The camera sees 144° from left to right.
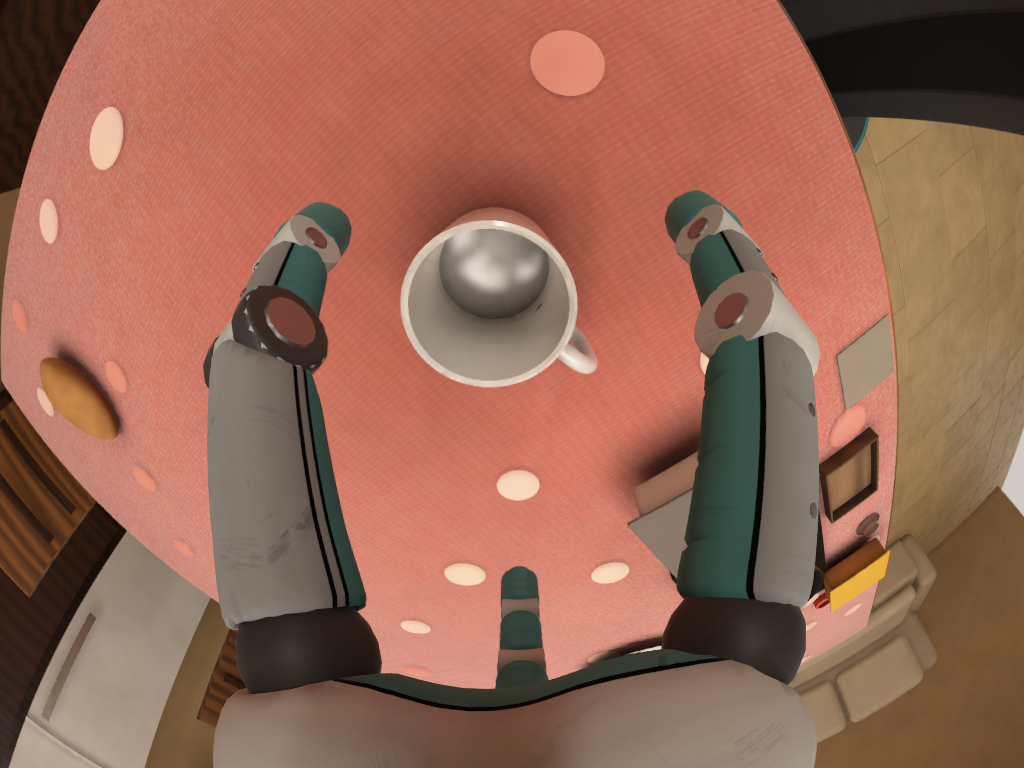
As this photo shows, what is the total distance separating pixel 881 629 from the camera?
1770mm

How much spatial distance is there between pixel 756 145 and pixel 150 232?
51.7 centimetres

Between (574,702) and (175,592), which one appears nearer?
(574,702)

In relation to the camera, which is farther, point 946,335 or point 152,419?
point 946,335

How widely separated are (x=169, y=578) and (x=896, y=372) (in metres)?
2.65

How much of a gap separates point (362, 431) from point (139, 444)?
357mm

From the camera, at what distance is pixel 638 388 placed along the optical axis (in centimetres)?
33.6

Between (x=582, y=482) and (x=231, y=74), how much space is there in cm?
48.1

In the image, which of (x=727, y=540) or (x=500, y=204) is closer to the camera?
(x=727, y=540)

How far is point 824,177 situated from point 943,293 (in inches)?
71.75

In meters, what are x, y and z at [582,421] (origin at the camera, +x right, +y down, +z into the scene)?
(0.062, 0.033, 0.352)

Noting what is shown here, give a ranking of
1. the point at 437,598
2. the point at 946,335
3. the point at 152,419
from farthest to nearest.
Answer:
the point at 946,335 → the point at 437,598 → the point at 152,419

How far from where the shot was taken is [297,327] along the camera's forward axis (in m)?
0.06

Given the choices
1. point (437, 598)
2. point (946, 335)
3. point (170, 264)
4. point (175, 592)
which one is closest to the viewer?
point (170, 264)

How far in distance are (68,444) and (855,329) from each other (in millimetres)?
1108

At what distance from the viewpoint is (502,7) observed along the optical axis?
188mm

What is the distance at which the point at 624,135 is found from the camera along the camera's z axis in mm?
235

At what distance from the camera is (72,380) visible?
288mm

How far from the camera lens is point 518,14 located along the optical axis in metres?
0.19

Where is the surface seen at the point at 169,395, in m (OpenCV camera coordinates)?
(-0.377, 0.013, 0.336)

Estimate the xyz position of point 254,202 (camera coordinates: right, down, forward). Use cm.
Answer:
(-19.9, -14.1, 24.9)

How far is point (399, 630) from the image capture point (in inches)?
22.19

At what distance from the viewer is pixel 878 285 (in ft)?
0.92
